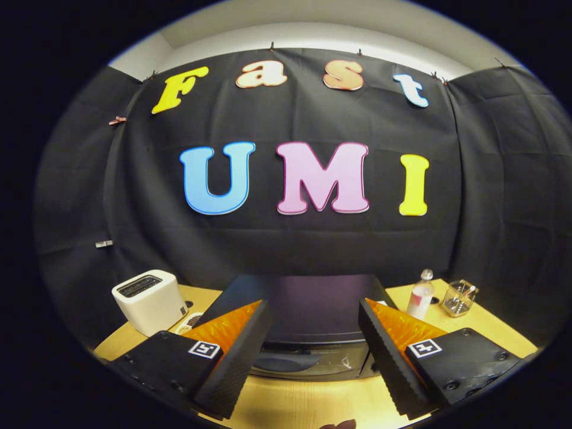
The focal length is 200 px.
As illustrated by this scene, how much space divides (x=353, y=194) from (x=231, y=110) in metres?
0.680

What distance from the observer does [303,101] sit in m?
0.713

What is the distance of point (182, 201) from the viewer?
776 millimetres

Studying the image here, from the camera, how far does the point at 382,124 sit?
2.309 feet

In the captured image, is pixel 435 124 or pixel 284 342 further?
pixel 435 124

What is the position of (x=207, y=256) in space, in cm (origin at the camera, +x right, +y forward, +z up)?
(-35.1, 79.2, -20.4)

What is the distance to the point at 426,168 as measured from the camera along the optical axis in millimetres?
708

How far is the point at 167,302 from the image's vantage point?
42.9cm

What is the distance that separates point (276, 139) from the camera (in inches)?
28.96

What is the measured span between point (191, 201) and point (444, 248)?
4.057 ft

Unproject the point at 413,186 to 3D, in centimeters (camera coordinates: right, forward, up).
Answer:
(55.3, 72.1, 15.2)

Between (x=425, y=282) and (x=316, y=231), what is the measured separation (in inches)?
18.40

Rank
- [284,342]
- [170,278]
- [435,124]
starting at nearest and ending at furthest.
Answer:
[284,342]
[170,278]
[435,124]

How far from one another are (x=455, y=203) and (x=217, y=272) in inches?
47.95

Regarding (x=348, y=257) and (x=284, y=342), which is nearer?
(x=284, y=342)

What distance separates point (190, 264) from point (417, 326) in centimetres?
91.0

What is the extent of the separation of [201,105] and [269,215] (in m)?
0.702

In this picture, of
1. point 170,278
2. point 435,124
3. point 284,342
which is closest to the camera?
point 284,342

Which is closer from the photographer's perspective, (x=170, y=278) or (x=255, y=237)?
(x=170, y=278)

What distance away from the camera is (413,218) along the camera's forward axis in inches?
28.89

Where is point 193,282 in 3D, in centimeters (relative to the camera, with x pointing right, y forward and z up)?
(-45.5, 80.8, -36.1)

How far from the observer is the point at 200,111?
0.736m

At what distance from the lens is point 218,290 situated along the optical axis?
80.0 centimetres
